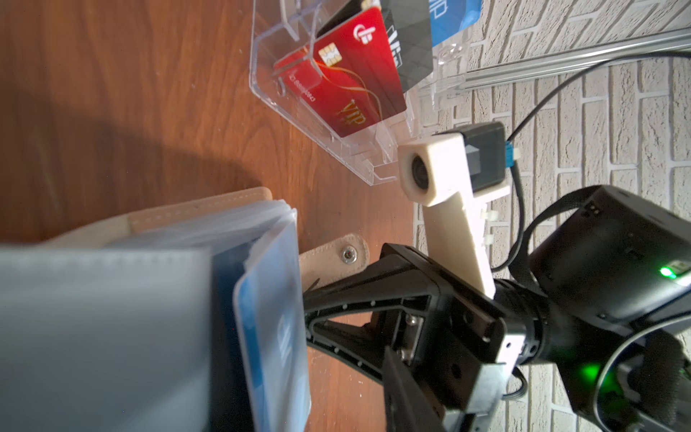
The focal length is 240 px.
gripper aperture needed for the red VIP card seen at 349,86?
2 inches
Could you tell me how far apart the red VIP card seen at 349,86 and the blue credit card seen at 454,15 really are?
3 inches
